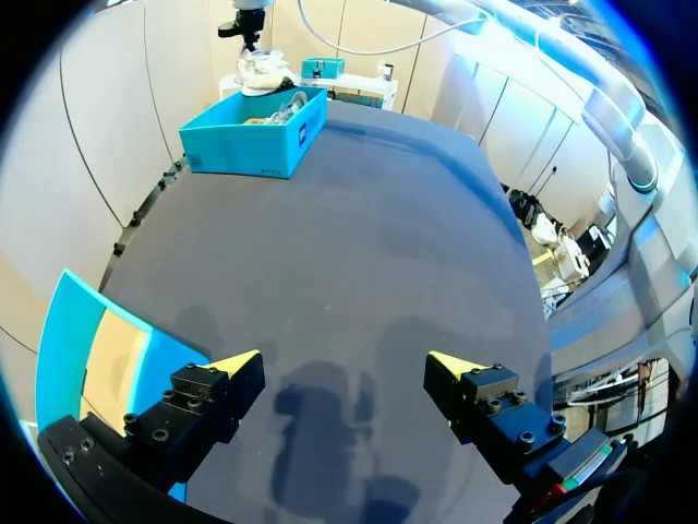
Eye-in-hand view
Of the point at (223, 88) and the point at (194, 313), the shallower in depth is the point at (194, 313).
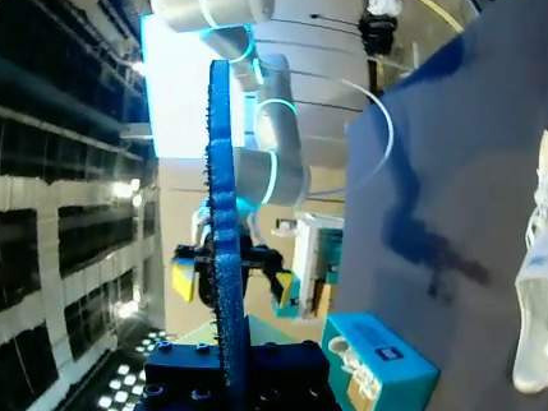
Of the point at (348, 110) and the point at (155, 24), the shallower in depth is the point at (155, 24).
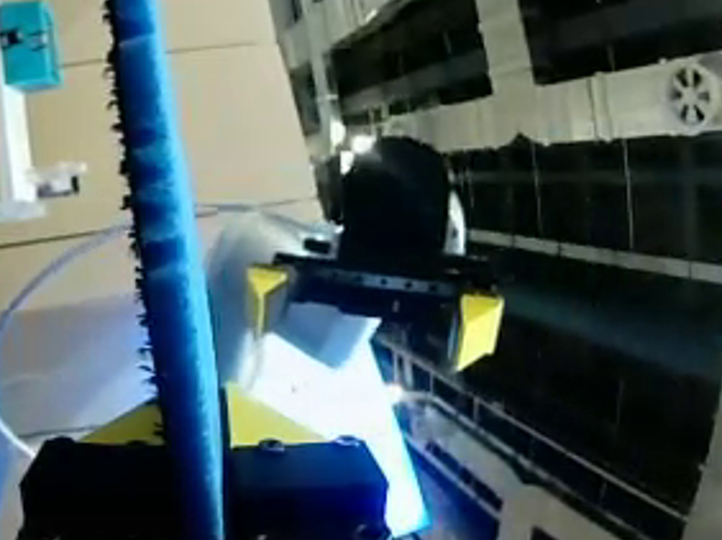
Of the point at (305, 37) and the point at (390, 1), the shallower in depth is the point at (390, 1).
